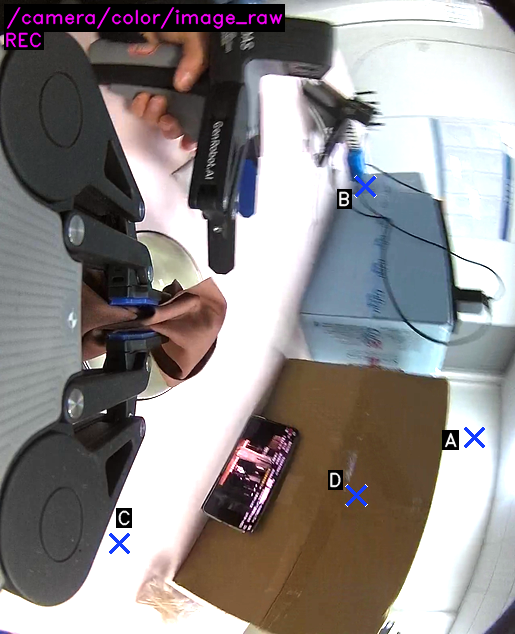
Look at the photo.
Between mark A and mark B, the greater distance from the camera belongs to mark A.
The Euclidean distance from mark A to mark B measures 409.4 centimeters.
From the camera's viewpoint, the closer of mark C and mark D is mark C.
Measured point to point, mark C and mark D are 31.7 centimeters apart.
